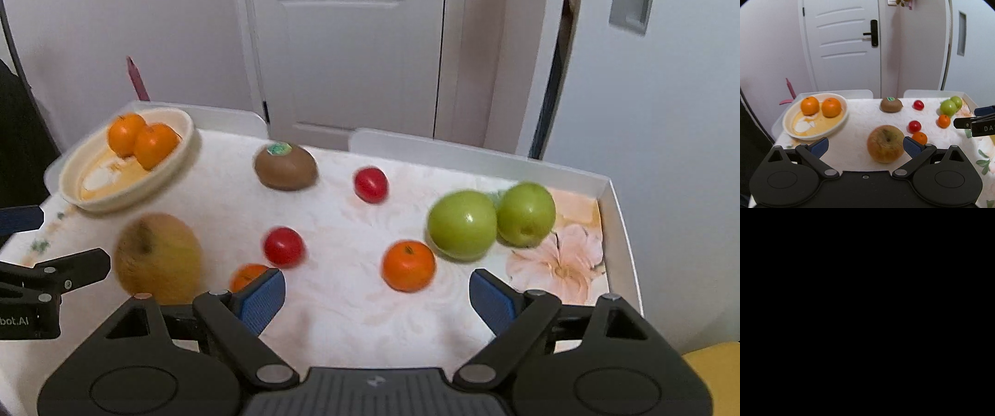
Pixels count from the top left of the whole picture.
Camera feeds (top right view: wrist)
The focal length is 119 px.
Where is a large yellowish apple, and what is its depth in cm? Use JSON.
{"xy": [886, 143], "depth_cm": 18.7}
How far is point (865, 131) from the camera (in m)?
0.283
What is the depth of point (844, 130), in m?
0.289
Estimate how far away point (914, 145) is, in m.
0.110
